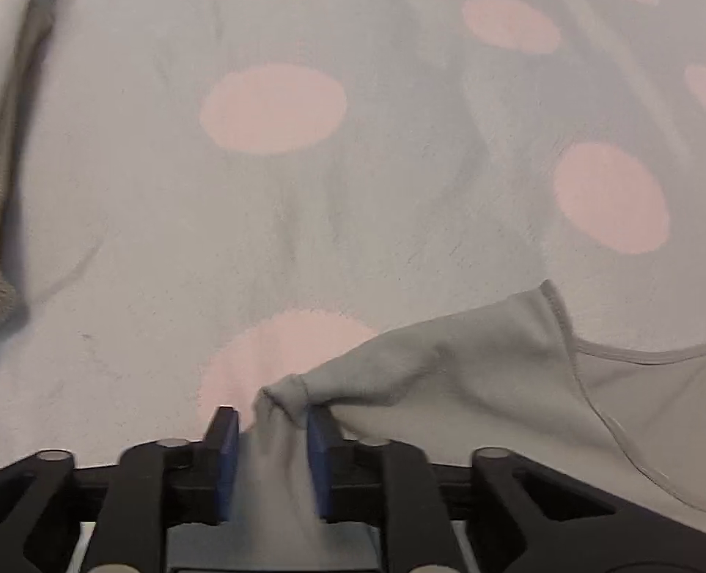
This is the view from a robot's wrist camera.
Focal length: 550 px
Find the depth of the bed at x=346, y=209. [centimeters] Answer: 22.7
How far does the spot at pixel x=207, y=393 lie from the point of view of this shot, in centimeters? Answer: 18.2
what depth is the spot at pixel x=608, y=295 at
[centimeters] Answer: 21.9
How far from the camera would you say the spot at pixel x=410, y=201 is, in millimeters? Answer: 233
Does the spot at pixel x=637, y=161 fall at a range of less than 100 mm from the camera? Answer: no
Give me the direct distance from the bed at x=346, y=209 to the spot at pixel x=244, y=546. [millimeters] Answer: 137
